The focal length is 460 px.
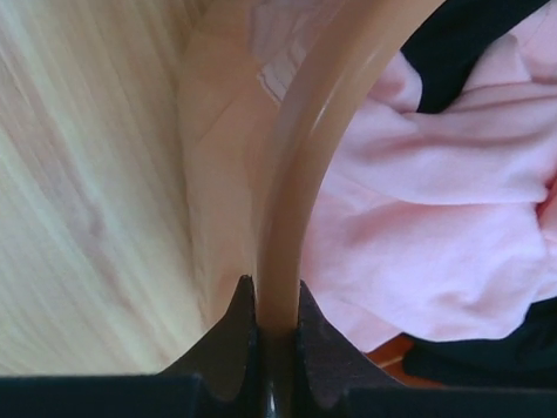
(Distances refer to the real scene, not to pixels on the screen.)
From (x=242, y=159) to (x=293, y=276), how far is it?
86mm

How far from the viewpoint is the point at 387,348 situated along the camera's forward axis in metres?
0.239

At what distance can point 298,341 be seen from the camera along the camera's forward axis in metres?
0.093

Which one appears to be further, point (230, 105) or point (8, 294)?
point (8, 294)

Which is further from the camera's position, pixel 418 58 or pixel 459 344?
pixel 459 344

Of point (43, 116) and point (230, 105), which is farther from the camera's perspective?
point (43, 116)

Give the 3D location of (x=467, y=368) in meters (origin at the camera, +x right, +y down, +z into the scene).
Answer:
(0.102, 0.086, 0.242)

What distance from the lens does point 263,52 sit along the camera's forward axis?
0.175 meters

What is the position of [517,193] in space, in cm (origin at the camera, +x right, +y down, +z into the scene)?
(10.2, -0.7, 19.4)

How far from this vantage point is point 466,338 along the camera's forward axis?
223 millimetres

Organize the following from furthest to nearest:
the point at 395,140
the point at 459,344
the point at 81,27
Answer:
the point at 459,344
the point at 81,27
the point at 395,140

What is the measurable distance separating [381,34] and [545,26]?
0.156 metres

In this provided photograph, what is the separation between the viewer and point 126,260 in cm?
26.4

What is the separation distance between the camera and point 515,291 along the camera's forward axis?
215mm

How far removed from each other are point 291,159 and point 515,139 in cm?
14.4

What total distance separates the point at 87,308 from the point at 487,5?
25.5 centimetres

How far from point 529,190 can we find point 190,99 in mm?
155

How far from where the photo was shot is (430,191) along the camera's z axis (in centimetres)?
18.3

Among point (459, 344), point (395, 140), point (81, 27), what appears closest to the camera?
point (395, 140)

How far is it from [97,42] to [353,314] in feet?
0.556

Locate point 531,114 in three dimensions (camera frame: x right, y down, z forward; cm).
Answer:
(10.7, -4.0, 19.3)

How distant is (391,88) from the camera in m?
0.177

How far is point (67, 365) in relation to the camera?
10.92 inches
